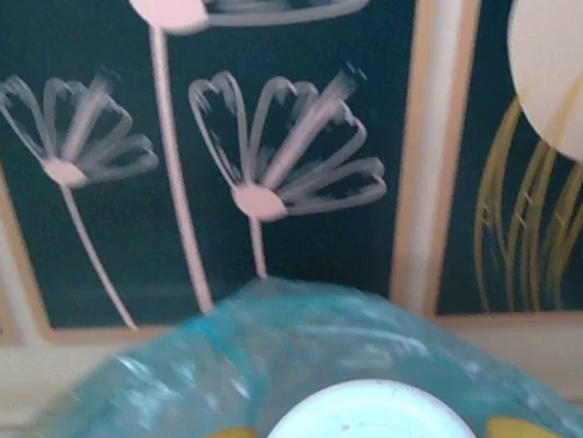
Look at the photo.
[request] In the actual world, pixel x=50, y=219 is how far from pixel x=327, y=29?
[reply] ~27 cm
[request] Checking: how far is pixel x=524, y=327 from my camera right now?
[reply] That's 62 cm.
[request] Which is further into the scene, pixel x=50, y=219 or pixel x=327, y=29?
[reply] Pixel x=50, y=219, it's more distant.
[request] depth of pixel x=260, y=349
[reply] Somewhere near 34 cm.
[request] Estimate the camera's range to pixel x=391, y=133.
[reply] 50 cm, roughly.
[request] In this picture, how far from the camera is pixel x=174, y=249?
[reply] Its depth is about 56 cm.
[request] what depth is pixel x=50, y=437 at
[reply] That's 28 cm.
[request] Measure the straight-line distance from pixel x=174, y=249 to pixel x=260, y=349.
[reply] That's roughly 23 cm.
